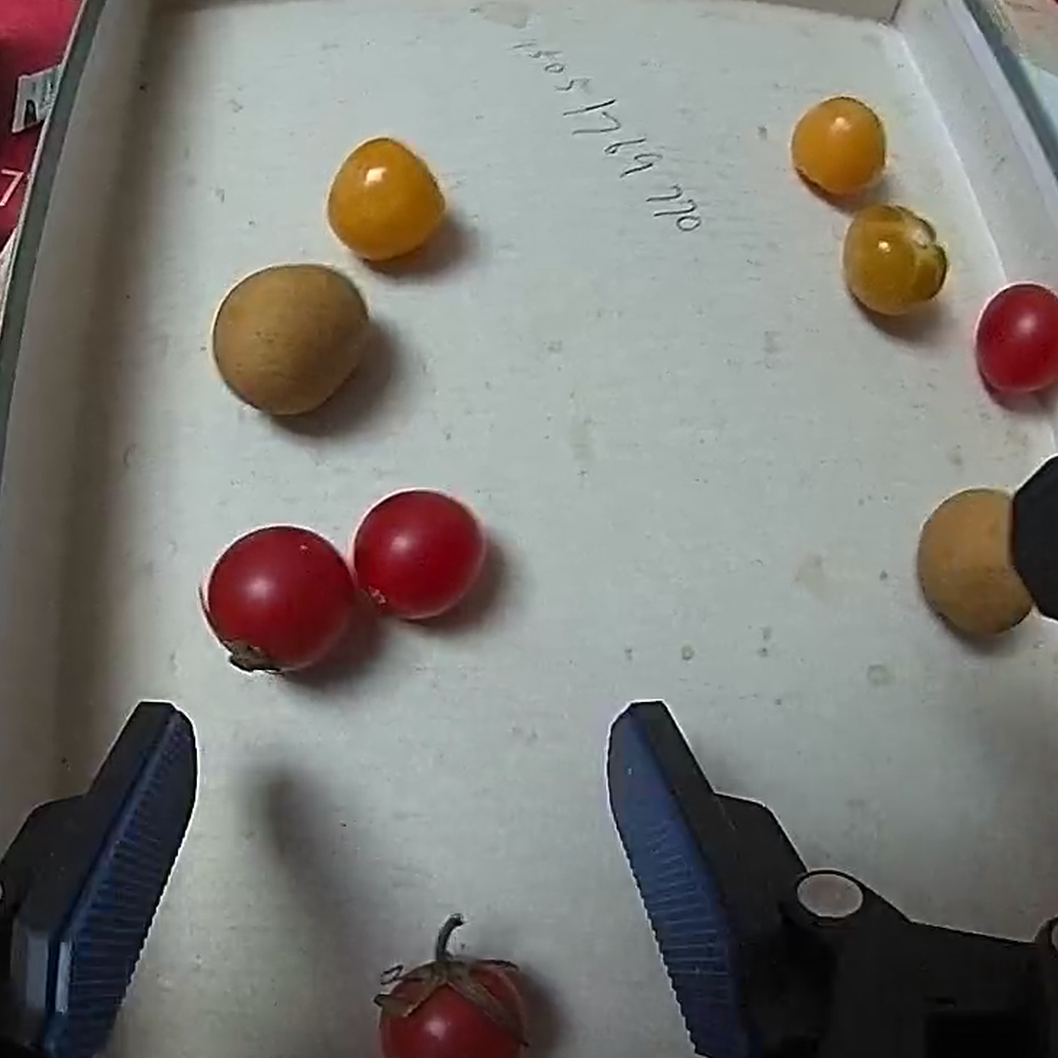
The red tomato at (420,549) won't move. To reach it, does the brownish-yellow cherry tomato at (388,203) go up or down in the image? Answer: Down.
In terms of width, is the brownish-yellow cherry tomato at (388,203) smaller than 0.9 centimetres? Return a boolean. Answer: False
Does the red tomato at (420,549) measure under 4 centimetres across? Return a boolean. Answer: True
